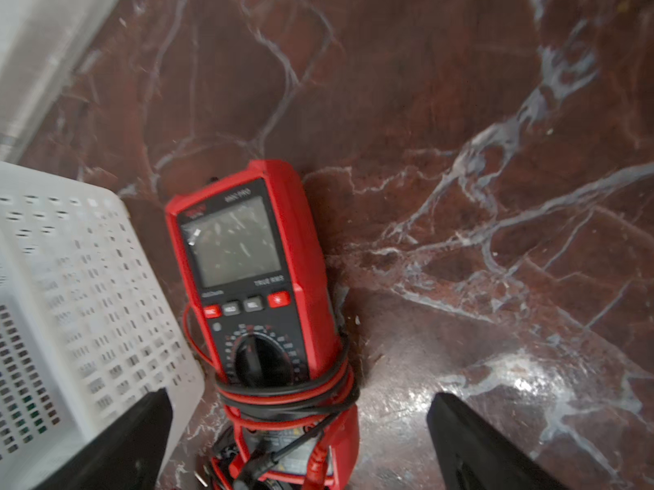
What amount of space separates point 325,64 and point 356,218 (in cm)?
8.5

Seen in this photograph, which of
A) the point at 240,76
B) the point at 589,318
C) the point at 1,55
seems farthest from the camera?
the point at 1,55

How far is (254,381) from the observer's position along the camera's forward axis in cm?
15.1

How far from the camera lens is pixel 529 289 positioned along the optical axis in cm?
15.5

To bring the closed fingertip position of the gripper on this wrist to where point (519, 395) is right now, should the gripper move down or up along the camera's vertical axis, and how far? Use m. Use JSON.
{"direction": "down", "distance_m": 0.028}

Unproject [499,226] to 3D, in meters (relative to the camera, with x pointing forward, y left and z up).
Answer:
(0.153, -0.087, 0.009)

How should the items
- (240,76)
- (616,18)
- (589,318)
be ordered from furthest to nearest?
(240,76) > (589,318) > (616,18)

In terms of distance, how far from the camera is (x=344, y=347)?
0.17 meters

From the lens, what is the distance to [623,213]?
13.8 cm

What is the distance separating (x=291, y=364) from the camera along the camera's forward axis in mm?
146

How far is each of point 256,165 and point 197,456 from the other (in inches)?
11.70

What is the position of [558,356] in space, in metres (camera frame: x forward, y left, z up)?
(0.157, -0.119, -0.054)

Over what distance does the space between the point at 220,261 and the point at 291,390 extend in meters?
0.07

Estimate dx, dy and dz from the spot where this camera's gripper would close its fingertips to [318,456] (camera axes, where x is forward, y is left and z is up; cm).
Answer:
(3.5, -0.5, -4.2)

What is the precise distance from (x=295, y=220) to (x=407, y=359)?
11.3cm

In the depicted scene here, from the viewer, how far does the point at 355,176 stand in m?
0.17

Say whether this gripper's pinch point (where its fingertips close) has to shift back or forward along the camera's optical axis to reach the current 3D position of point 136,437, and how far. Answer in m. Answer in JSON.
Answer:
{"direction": "back", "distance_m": 0.025}

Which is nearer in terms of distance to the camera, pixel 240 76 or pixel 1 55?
pixel 240 76

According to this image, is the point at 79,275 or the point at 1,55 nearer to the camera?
the point at 79,275

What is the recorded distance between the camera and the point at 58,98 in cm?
23.2

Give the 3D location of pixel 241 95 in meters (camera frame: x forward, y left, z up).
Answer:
(0.179, 0.058, 0.093)

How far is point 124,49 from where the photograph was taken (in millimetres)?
199

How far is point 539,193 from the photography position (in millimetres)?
145

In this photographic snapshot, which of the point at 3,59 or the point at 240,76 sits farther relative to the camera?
the point at 3,59

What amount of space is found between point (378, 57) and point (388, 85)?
0.01 metres

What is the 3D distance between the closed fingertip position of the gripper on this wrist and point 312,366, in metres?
0.05

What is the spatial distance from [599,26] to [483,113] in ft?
0.15
